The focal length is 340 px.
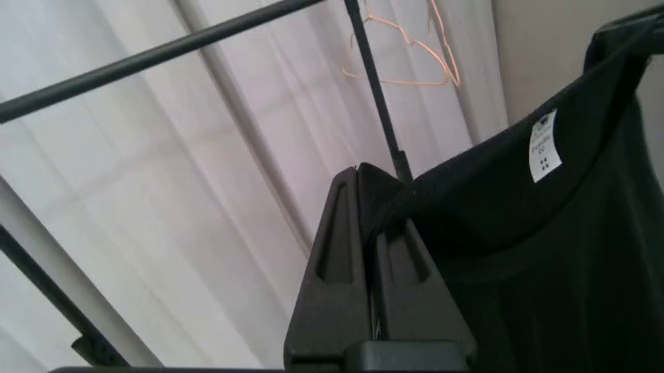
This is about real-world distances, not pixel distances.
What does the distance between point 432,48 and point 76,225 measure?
1231 millimetres

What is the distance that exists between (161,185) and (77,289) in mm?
363

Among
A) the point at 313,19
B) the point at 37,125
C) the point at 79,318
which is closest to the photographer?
the point at 79,318

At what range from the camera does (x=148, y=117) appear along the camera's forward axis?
0.89m

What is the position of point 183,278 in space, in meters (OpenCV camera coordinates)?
(-0.439, 0.267, 1.011)

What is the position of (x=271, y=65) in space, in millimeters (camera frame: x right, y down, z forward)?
(-170, -365, 988)

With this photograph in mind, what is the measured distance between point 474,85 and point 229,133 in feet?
3.25

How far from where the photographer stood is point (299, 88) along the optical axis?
103.2 centimetres

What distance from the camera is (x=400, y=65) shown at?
115.3cm

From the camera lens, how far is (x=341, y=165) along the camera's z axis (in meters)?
1.14

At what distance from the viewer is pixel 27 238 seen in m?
0.84

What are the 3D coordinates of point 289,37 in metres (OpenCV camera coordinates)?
(-0.116, -0.451, 0.995)

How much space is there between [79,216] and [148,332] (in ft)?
1.33

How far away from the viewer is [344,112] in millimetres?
1104

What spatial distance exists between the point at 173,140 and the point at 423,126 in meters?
0.84

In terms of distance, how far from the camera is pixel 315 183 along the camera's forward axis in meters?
1.13

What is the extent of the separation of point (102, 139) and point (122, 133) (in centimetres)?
5.0

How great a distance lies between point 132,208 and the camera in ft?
3.00

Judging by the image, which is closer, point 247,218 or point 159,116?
point 159,116

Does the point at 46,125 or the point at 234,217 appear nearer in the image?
the point at 46,125

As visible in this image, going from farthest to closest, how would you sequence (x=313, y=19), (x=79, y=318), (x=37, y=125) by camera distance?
(x=313, y=19)
(x=37, y=125)
(x=79, y=318)

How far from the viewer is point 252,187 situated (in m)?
1.04
